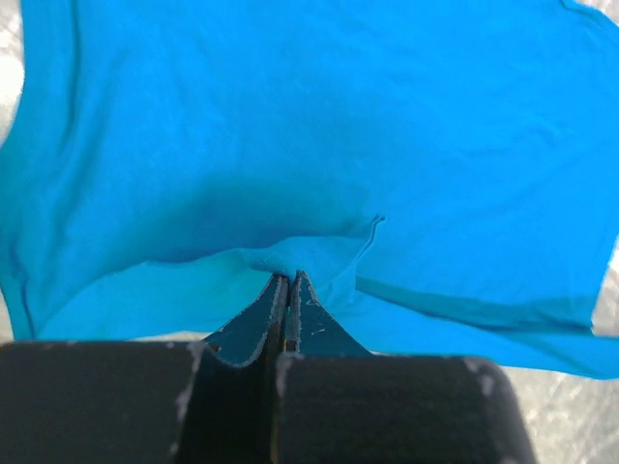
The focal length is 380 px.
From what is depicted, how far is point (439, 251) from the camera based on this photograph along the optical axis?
1.210 feet

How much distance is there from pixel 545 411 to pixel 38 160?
1.985 ft

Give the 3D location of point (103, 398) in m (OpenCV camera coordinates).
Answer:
(-0.017, 0.014, 0.031)

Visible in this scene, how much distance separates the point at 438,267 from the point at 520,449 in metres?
0.361

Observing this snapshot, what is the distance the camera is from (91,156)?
0.807 feet

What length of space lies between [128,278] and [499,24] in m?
0.385

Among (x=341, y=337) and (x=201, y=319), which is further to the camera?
(x=201, y=319)

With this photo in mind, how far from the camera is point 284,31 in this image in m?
0.277

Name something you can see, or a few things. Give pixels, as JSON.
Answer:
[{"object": "teal cloth", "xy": [300, 257]}]

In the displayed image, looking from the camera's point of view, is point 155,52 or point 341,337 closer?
point 341,337

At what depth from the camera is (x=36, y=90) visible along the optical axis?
0.229 m

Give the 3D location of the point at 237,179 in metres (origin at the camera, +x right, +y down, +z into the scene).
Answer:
(-0.053, -0.041, 0.285)

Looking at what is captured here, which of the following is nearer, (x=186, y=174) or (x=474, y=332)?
(x=186, y=174)

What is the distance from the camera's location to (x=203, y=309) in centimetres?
27.7

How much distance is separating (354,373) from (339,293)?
0.950 ft

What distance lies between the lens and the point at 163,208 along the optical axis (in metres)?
0.269

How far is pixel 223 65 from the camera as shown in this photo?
0.266m

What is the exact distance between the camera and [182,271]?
0.270 m
